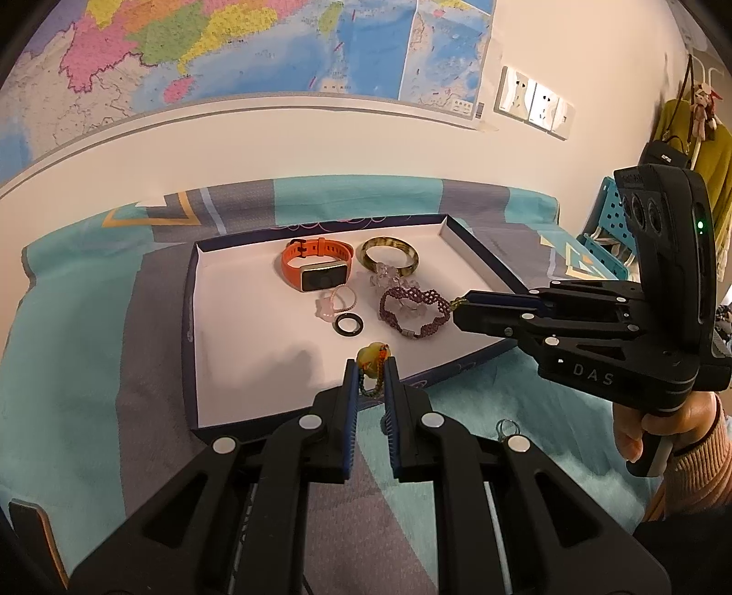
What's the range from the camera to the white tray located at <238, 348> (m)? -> It's roughly 0.190 meters from the lens.
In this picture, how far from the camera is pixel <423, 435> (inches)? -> Somewhere near 2.9 inches.
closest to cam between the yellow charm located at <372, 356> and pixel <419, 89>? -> The yellow charm located at <372, 356> is closer.
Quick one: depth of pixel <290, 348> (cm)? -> Estimated at 19.9 centimeters.
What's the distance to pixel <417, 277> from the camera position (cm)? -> I'd estimate 28.3 centimeters.
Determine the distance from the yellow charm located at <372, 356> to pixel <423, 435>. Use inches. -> I get 2.2 inches.
